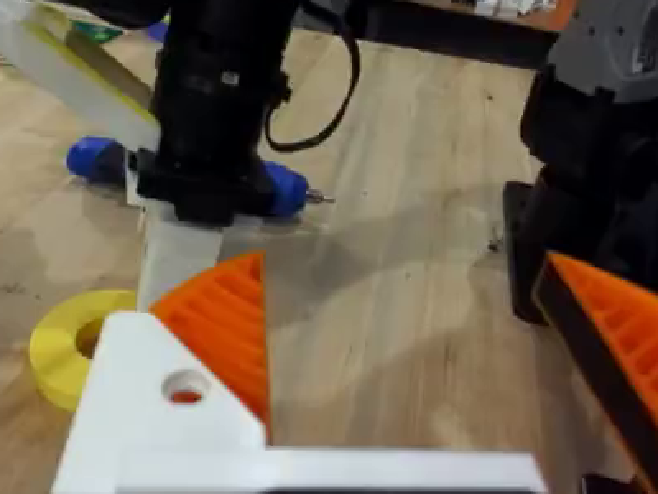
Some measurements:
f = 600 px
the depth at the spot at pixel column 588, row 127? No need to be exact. 40 cm
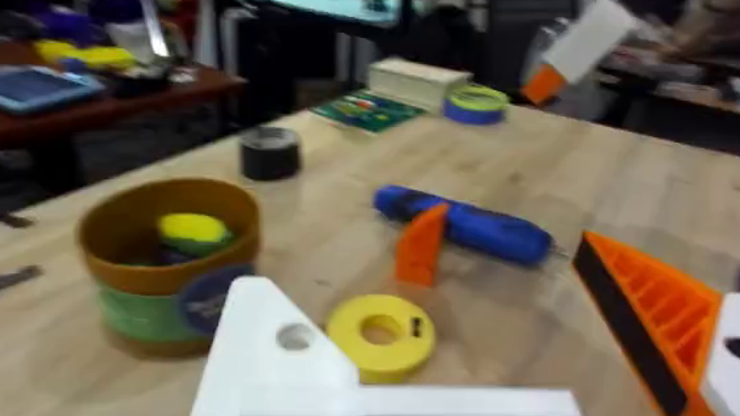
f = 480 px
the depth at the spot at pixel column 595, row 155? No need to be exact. 78 cm
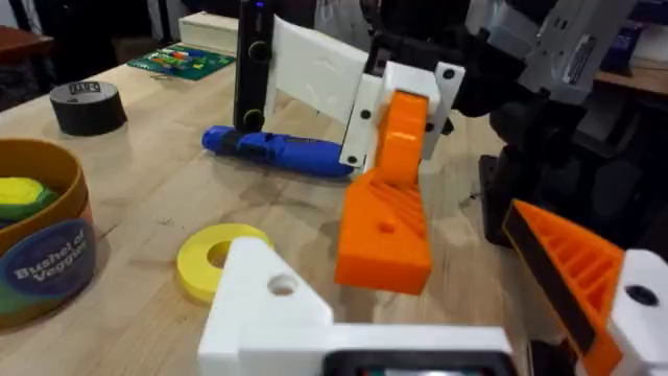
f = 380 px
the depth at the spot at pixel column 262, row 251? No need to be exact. 14 cm
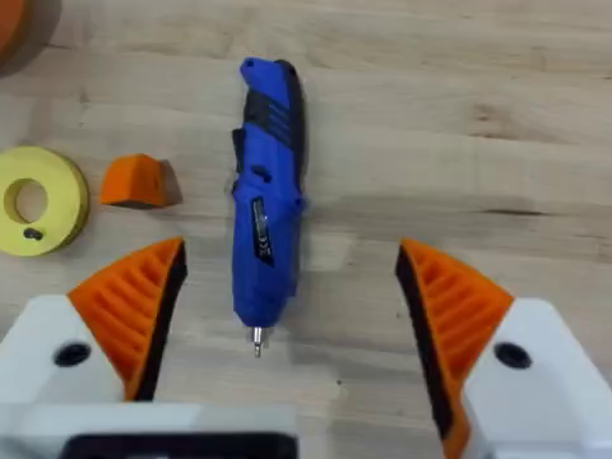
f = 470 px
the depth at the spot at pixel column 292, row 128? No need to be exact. 35 cm
